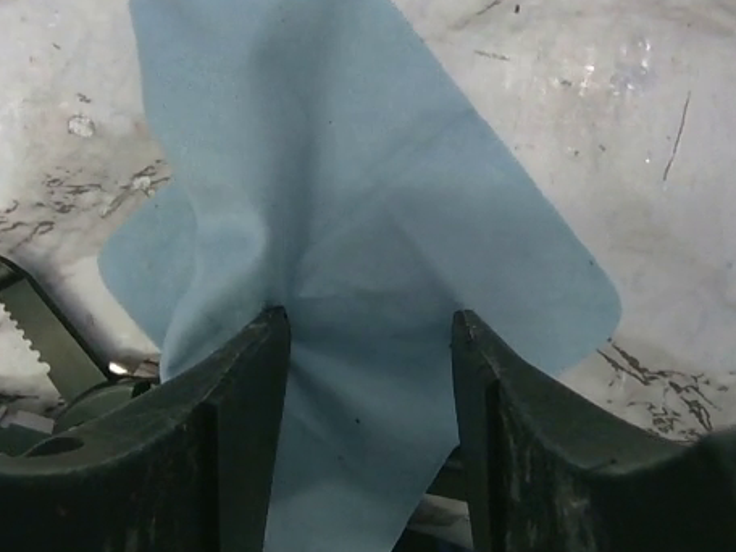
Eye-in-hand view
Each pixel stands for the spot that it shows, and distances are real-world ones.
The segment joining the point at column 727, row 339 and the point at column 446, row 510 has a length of 8.1 centimetres.
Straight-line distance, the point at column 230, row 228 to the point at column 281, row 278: 1.6 centimetres.
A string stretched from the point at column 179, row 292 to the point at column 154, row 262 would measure 1.0 centimetres.
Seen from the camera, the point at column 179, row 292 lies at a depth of 15.3 centimetres.
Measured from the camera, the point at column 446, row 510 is 16.4 centimetres away.
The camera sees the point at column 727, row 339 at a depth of 14.9 centimetres.
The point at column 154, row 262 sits 15.3 centimetres from the camera.
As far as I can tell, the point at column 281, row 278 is 14.6 centimetres from the camera.
